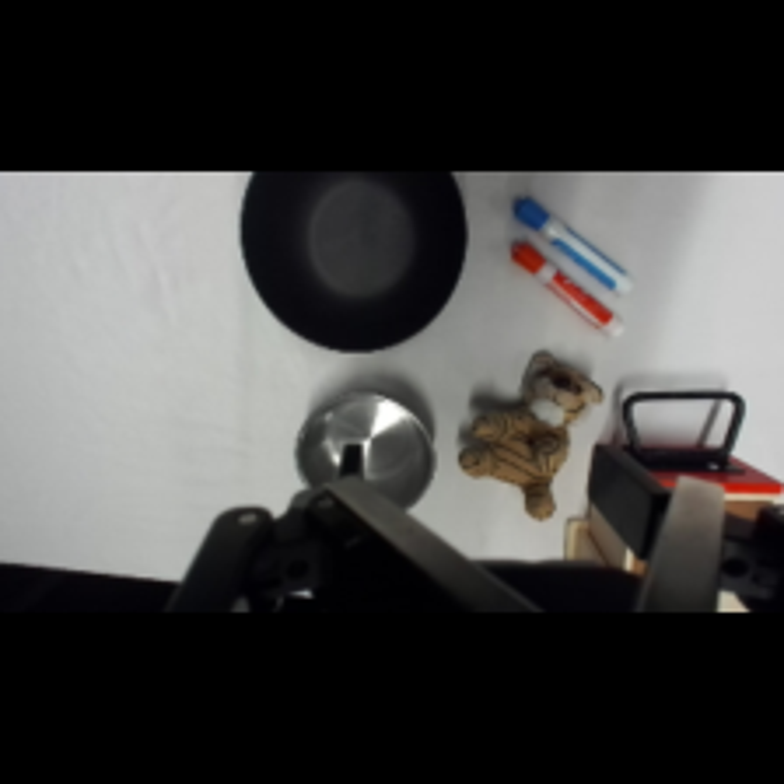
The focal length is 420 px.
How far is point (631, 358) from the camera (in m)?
0.403
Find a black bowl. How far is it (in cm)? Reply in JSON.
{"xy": [355, 257], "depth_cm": 38.9}
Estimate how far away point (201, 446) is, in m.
0.468
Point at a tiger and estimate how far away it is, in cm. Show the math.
Pixel: (530, 432)
Endpoints: (502, 482), (553, 359)
Size in pixels = √((553 - 502)² + (482 - 359)²) = 133 px
Physical size ≈ 12.6 cm
Distance from the camera = focal length · physical size / size in pixels = 420 · 12.6 / 133 = 39.8 cm
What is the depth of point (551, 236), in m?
0.359
